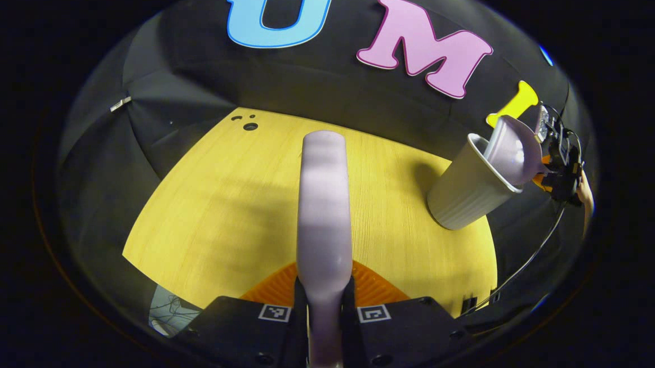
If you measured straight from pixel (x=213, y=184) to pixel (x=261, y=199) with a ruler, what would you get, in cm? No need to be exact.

Roughly 15 cm.

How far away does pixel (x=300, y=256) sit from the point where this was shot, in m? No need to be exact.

Roughly 0.11 m.

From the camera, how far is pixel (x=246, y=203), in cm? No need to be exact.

Roughly 40 cm.

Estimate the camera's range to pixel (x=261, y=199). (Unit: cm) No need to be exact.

Roughly 41 cm.

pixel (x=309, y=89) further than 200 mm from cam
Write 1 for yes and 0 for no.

1

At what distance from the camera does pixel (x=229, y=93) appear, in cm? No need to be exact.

Roughly 56 cm.

